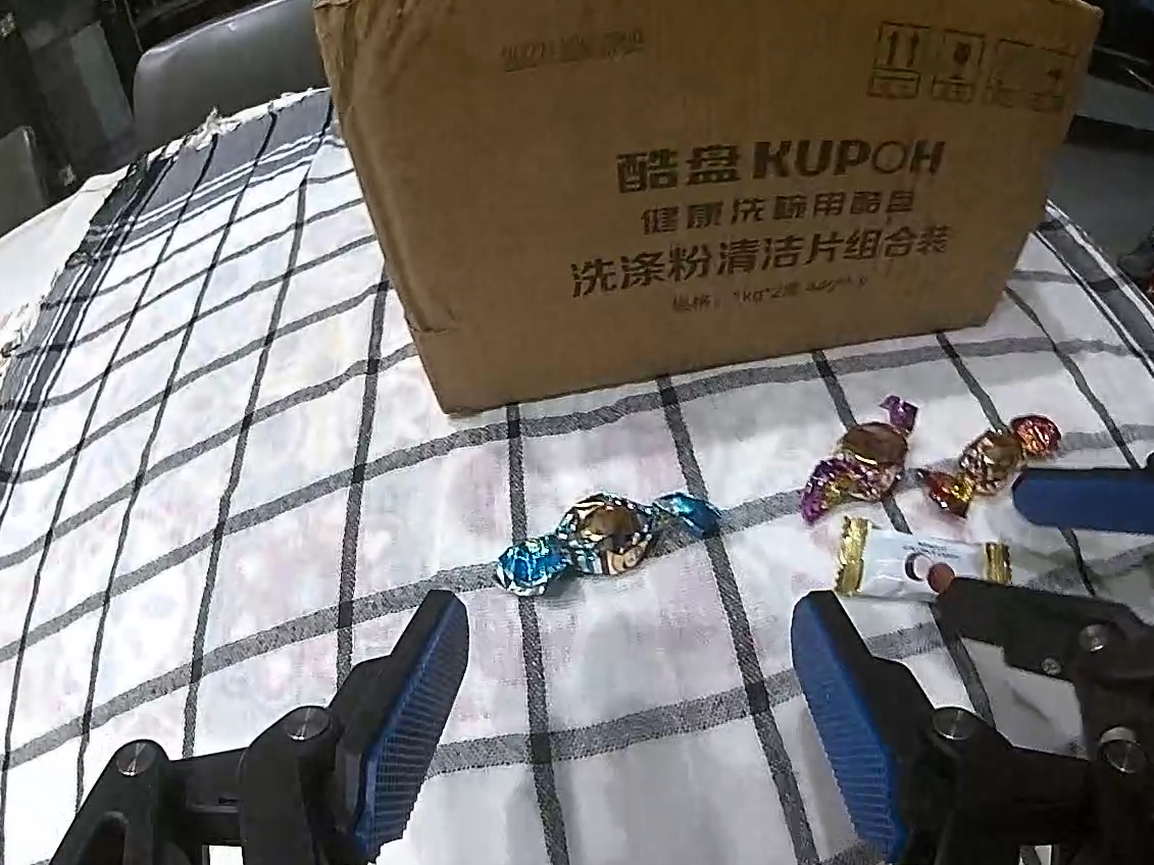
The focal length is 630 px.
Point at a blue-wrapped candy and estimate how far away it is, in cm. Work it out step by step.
Pixel: (605, 532)
Endpoints: (496, 563), (711, 505)
Span in pixels = sqrt((711 - 496)^2 + (563 - 505)^2) = 223 px
Actual span: about 6.5 cm
Depth = focal length * actual span / span in pixels = 630 * 6.5 / 223 = 18.4 cm
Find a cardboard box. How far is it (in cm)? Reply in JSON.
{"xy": [690, 137], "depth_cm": 15.0}
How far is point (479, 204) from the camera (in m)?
0.154
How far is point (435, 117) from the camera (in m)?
0.130
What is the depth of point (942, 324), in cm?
23.8
